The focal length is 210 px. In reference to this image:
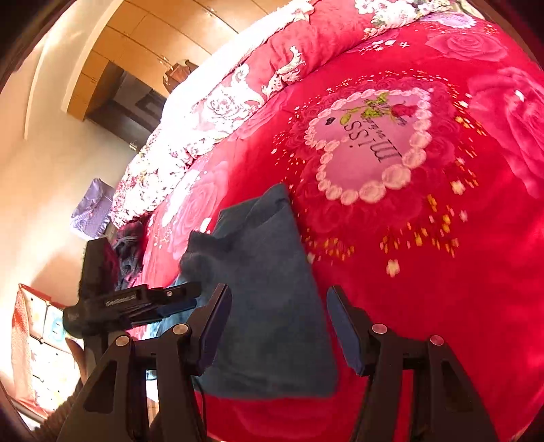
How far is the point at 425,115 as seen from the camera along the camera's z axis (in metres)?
0.183

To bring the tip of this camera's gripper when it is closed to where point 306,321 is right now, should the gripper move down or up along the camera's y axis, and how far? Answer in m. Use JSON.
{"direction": "down", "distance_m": 0.039}

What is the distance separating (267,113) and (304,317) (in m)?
0.504

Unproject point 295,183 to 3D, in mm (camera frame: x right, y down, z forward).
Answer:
(26, -71, 290)

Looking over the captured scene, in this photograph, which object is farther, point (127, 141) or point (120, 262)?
point (127, 141)

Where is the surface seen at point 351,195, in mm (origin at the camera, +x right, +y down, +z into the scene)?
(81, -42, 217)

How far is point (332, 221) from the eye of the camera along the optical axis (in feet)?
0.723

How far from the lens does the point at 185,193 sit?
618mm

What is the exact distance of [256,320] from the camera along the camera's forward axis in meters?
0.195

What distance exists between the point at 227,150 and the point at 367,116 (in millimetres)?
397

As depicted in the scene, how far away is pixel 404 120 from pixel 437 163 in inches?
3.47

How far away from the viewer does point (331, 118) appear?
30.1cm

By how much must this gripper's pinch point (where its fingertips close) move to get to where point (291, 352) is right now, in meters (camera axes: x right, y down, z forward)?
(0.011, 0.067, 0.034)

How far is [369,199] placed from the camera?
199 millimetres

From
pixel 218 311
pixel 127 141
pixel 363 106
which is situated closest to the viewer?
pixel 218 311

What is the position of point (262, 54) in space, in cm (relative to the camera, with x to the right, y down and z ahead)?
(-3.9, -47.3, 40.1)

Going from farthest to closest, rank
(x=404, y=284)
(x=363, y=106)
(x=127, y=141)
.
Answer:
(x=127, y=141)
(x=363, y=106)
(x=404, y=284)

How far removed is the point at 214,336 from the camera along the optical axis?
8.6 centimetres

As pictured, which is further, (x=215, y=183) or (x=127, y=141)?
(x=127, y=141)

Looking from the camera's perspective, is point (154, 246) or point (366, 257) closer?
point (366, 257)

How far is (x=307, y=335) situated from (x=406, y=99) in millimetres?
325

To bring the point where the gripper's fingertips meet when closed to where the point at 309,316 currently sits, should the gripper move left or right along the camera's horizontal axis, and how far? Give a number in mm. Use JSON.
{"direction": "right", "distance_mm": 26}

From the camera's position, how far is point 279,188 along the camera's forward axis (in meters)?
0.270

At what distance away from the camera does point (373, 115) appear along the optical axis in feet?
0.794

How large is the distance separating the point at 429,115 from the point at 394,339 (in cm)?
26.5

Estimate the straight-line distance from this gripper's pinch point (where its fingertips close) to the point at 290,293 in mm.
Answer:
63

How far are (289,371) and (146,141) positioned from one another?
3655 mm
